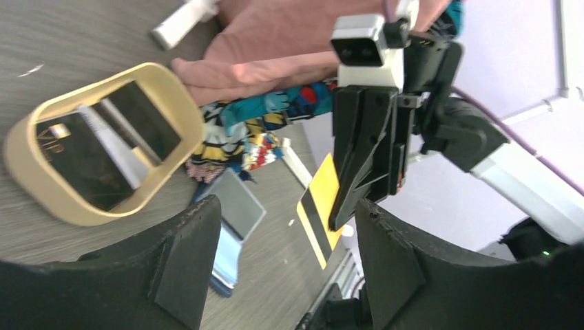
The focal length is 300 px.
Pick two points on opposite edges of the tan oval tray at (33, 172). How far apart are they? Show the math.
True span ≈ 18.8 cm
Edges: (20, 184), (200, 114)
Span in the image = √((200 − 20)² + (184 − 114)²) = 193 px
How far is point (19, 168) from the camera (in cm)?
20.3
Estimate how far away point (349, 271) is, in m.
0.80
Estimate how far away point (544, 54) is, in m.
0.67
